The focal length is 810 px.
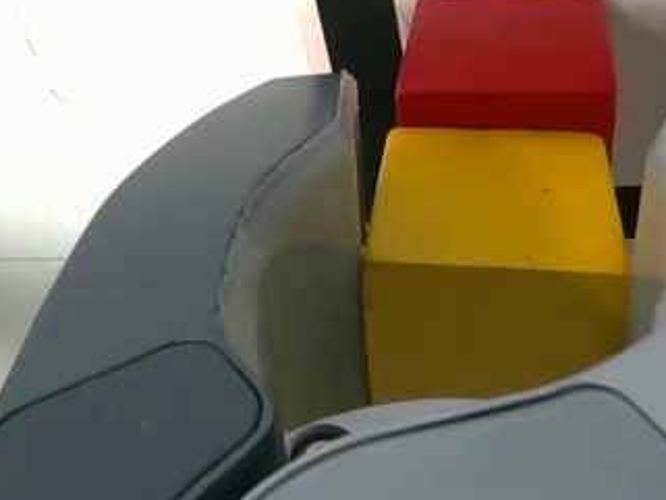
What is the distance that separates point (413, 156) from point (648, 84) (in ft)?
0.240

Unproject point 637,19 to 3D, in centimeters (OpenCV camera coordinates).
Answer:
(6.6, -5.0, 17.0)

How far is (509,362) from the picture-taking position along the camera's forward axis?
12.9cm

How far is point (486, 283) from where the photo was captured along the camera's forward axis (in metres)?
0.122

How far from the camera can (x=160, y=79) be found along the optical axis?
0.673 feet

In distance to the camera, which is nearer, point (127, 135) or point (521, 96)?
point (521, 96)

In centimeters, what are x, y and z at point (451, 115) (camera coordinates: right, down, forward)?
(2.2, -2.5, 14.9)

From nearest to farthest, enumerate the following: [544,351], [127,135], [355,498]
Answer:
[355,498], [544,351], [127,135]

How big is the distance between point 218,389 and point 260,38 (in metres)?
0.134

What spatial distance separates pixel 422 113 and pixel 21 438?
99 millimetres

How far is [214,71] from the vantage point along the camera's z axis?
0.656 ft

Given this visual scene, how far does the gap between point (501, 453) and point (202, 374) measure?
0.028 m

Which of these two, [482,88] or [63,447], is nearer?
[63,447]

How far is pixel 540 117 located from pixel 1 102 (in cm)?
15.0

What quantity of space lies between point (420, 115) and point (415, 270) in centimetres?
4.0

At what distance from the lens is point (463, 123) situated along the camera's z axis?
0.149 meters

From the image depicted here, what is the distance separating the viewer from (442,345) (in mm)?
130

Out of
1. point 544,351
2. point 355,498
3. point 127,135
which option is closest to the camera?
point 355,498

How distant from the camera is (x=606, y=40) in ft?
0.506

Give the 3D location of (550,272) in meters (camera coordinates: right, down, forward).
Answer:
(0.032, 0.003, 0.119)

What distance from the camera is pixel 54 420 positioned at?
2.84 inches

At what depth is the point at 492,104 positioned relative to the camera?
0.146 m
